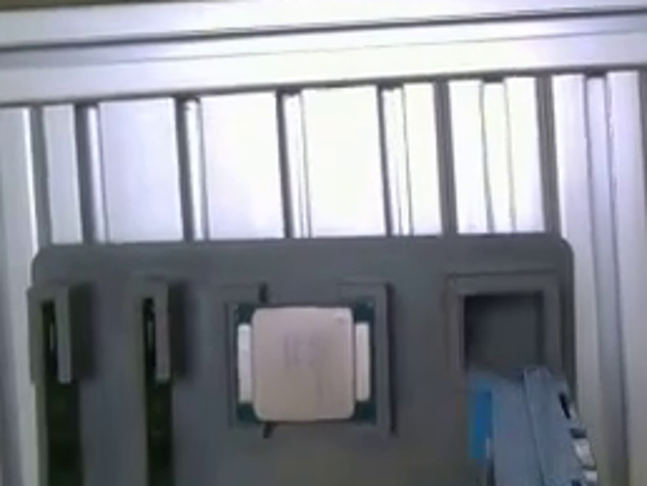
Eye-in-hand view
- Depth reading at the small square processor chip @ <307, 359>? Reply in plain English.
- Maybe 14.4 inches.
- Q: distance between the small square processor chip @ <307, 359> and the tray @ <129, 279>? Reply in plain English.
- Close to 3.0 inches.
- Camera distance of the tray @ <129, 279>? Reply in plain English.
- It's about 15.2 inches away.
- how about the point at <229, 437>, is it farther than 8 inches from the camera
- Yes.
